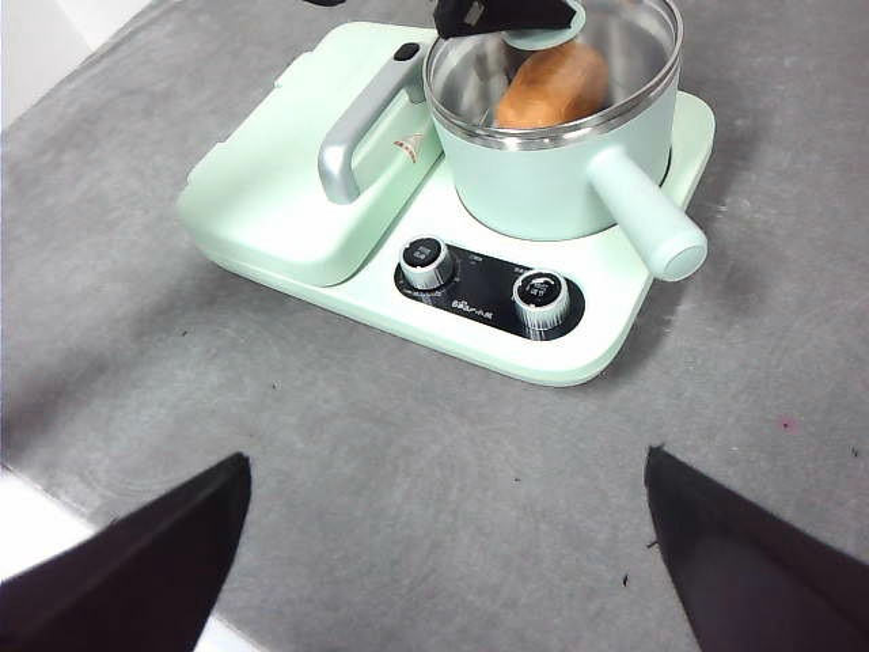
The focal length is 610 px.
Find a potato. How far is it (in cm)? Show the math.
Pixel: (550, 84)
Edge pixels: (498, 105), (607, 68)
Size in pixels = √((607 - 498)² + (105 - 68)²) = 115 px
Real size ≈ 7.5 cm
Distance = focal length · real size / size in pixels = 610 · 7.5 / 115 = 39.8 cm
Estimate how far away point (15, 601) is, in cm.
7.3
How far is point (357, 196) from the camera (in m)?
0.425
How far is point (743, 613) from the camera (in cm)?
8.8
